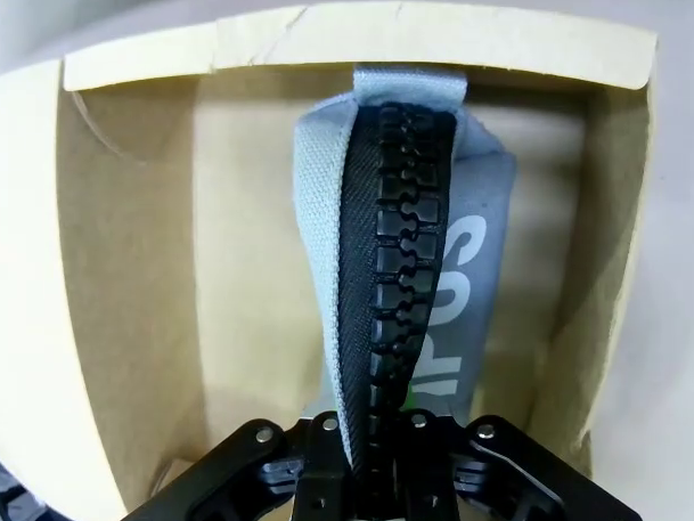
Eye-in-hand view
Give the depth of the point at x=27, y=76 relative to the camera. I need it in inches. Format: JSON
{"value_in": 4.0}
The point at x=27, y=76 to the point at x=503, y=457, how far? I need it in inches. Format: JSON
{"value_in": 7.2}
What depth would a depth sensor at the camera report for the point at x=259, y=442? I need it in inches. Format: JSON
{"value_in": 3.7}
how far away is the point at x=389, y=229 from the camera in this shot
I need it in inches. Format: JSON
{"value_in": 3.1}
Where along the depth axis is the point at x=503, y=457, counting from the camera? I need it in inches. Format: JSON
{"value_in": 3.3}
What's the distance from my viewpoint to the point at x=362, y=474? I need it in inches. Format: JSON
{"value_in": 3.5}
